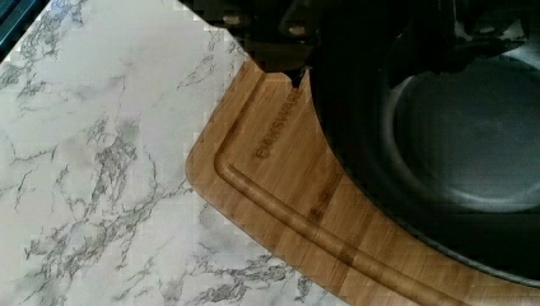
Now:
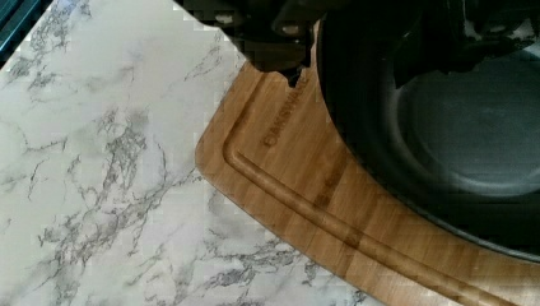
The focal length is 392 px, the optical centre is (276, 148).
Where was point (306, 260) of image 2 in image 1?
[299, 276]
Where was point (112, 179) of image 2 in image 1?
[101, 190]
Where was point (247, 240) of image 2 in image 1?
[238, 254]
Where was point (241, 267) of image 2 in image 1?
[232, 282]
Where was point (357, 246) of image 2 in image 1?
[351, 263]
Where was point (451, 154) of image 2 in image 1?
[447, 168]
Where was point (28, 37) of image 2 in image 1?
[18, 47]
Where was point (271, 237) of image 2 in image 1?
[263, 252]
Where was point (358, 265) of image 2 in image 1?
[352, 282]
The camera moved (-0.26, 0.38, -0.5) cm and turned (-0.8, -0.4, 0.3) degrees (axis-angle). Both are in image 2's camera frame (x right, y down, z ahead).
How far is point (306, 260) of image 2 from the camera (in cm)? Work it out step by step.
Same point in image 1: (299, 276)
Lens distortion: small
Without the rotation = (299, 276) rotated by (0.8, 0.4, -0.3) degrees = (302, 270)
Shift in y = 270 - 260 = 10 px
Pixels from centre = 270 - 148 = 122 px
Depth = (focal length * move down - pixels from centre * move ahead) / shift = (392 * 0.38 - 122 * (-0.5)) / 10 = (148.96 - (-61)) / 10 = 209.96 / 10 = 21.0 cm
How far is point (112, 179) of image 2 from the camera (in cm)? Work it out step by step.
Same point in image 1: (101, 190)
Lens distortion: small
Without the rotation = (101, 190) rotated by (0.8, 0.4, -0.3) degrees = (105, 185)
Shift in x = 105 - 112 = -7 px, too small to triangulate
Depth by eye ~ 25.9 cm
